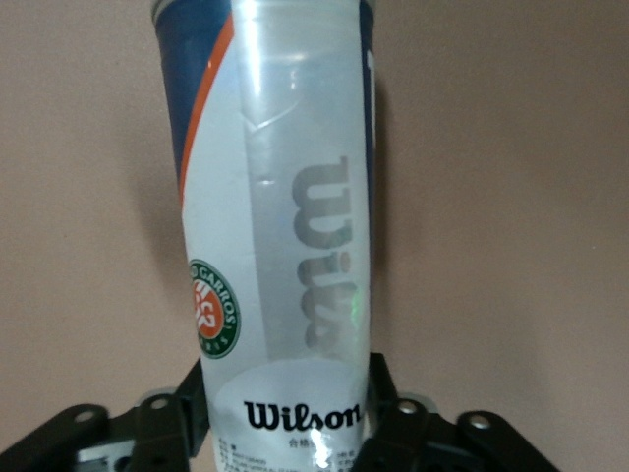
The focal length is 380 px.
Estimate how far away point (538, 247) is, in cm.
18.0
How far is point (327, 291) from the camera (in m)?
0.107
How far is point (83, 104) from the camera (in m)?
0.170
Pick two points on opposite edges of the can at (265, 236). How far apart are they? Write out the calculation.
Actual span ≈ 5.5 cm
Opposite edges: (185, 236), (369, 236)
Apparent span = 369 - 185 = 184 px
